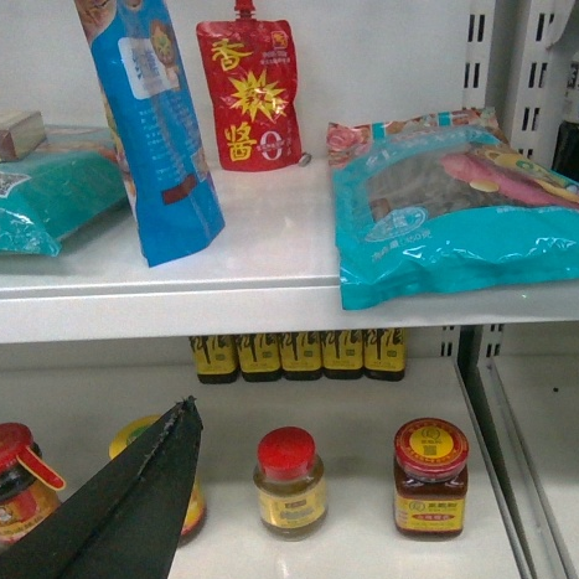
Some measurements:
Which way is the teal plastic noodle bag @ <443, 211> from the fingertips, left or right, and how far? Answer: 49 mm right.
How far away from the viewer does the teal plastic noodle bag @ <443, 211> sit? Answer: 321 mm.
Measure the gap from the fingertips to the teal snack bag @ <19, 207>. Answer: 326 mm.
